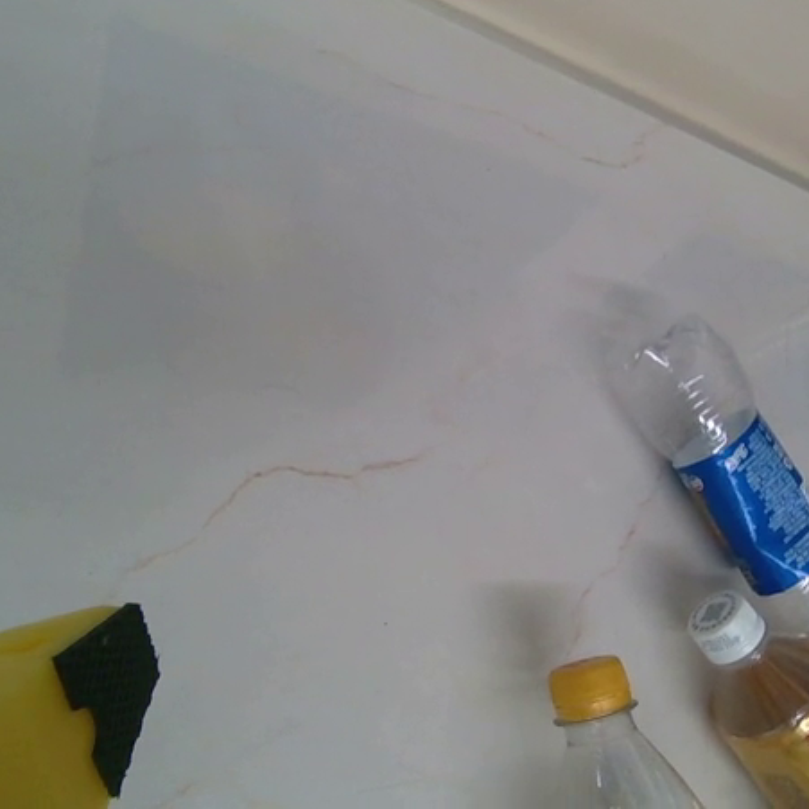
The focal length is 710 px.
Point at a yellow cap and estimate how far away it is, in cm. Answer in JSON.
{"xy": [591, 687], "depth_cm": 25.7}
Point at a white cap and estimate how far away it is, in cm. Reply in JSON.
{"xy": [725, 625], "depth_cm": 30.7}
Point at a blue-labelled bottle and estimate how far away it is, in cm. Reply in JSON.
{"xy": [682, 386], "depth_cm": 34.2}
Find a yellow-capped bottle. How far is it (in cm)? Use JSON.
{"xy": [610, 768], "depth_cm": 25.2}
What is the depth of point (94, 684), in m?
0.08
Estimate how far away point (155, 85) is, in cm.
30.2
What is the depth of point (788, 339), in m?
0.49
